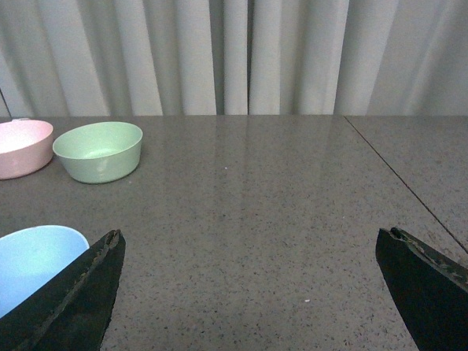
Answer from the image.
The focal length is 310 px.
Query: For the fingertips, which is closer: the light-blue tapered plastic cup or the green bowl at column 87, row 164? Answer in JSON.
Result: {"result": "light-blue tapered plastic cup"}
